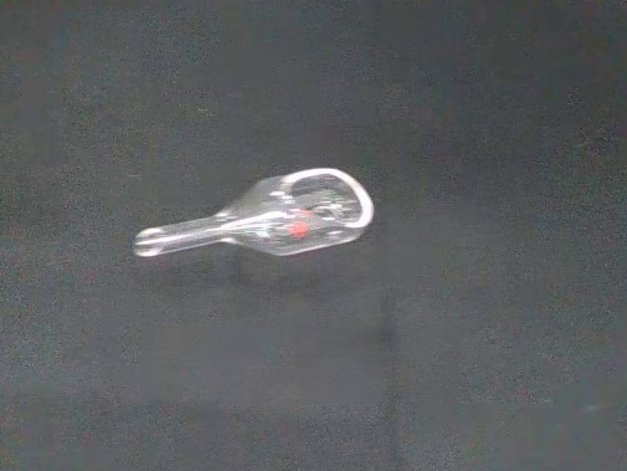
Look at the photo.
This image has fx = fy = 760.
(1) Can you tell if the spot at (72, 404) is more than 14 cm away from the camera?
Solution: yes
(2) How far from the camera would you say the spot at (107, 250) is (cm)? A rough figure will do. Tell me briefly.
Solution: 33 cm, roughly.
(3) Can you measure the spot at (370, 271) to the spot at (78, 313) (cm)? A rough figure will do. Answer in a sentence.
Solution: They're about 13 cm apart.
